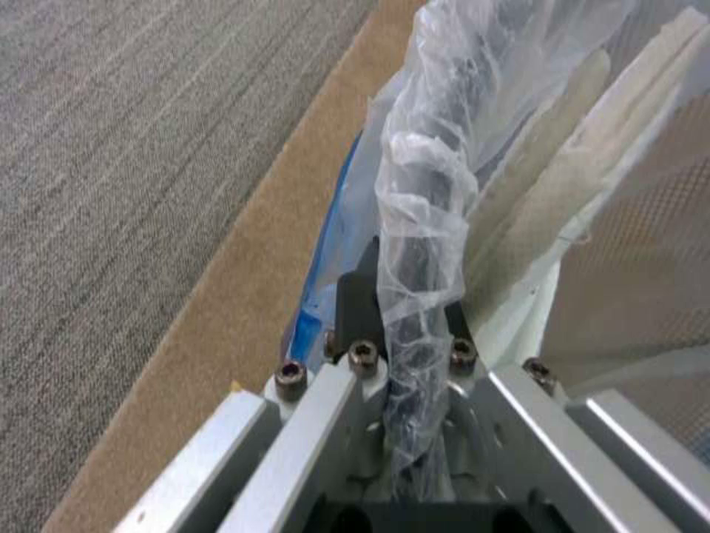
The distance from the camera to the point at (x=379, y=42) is 68 centimeters.
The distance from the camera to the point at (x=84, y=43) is 54 centimeters.
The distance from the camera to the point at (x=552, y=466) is 7 centimeters.
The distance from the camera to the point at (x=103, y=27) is 56 centimeters.
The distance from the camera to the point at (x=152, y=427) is 36 centimeters.
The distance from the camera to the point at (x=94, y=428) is 36 centimeters.
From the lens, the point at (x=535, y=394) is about 8 centimeters away.
